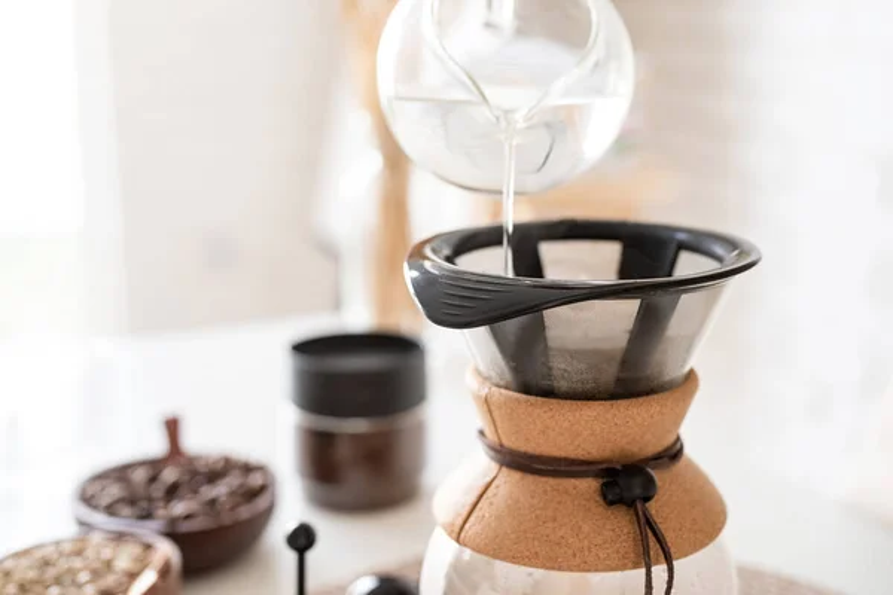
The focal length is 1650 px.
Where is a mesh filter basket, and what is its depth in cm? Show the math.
Location: (579, 301)
Edges: (418, 301), (758, 259)
Span in pixels = sqrt((758 - 418)**2 + (301 - 259)**2) = 343 px
True span ~ 14.1 cm
Depth = focal length * true span / span in pixels = 1650 * 14.1 / 343 = 67.8 cm
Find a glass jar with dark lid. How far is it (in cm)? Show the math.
Location: (359, 418)
Edges: (357, 335), (360, 509)
Span in pixels = sqrt((360 - 357)**2 + (509 - 335)**2) = 174 px
True span ~ 10.0 cm
Depth = focal length * true span / span in pixels = 1650 * 10.0 / 174 = 94.8 cm
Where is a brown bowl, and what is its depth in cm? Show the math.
Location: (189, 531)
Edges: (75, 512), (262, 531)
Span in pixels = sqrt((262 - 75)**2 + (531 - 512)**2) = 188 px
True span ~ 9.8 cm
Depth = focal length * true span / span in pixels = 1650 * 9.8 / 188 = 86.0 cm
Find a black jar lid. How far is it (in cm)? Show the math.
Location: (357, 375)
Edges: (295, 377), (423, 374)
Span in pixels = sqrt((423 - 295)**2 + (377 - 374)**2) = 128 px
True span ~ 7.3 cm
Depth = focal length * true span / span in pixels = 1650 * 7.3 / 128 = 94.1 cm
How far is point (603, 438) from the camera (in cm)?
68.1
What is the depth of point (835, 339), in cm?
107.3
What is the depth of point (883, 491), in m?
0.910
